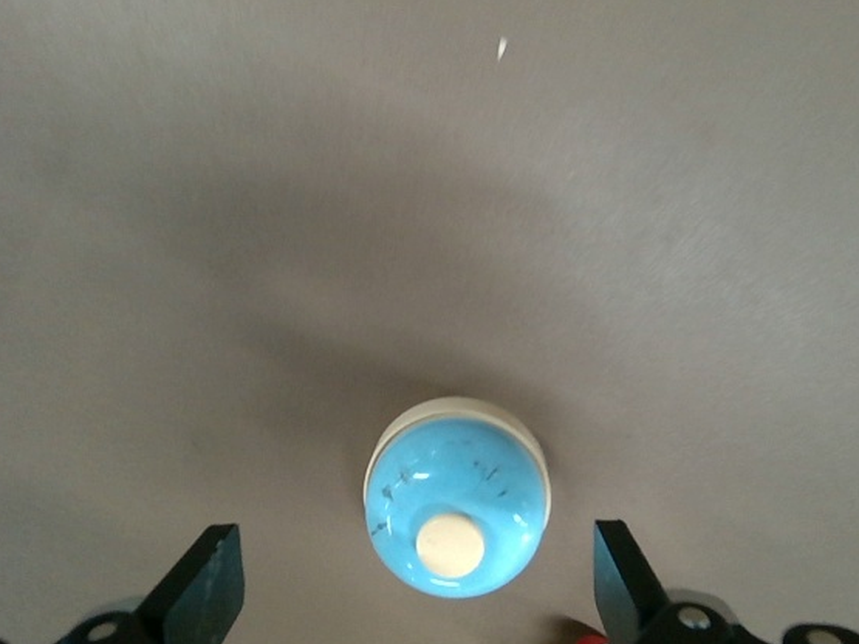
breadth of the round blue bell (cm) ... 6
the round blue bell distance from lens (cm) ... 17
